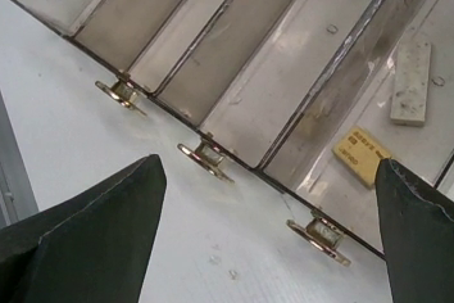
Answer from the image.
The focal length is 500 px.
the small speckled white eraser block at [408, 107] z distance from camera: 29.8 centimetres
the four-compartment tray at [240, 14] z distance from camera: 31.6 centimetres
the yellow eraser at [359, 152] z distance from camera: 29.5 centimetres
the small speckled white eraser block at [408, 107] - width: 2.0 centimetres
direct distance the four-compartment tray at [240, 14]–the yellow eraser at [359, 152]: 11.3 centimetres
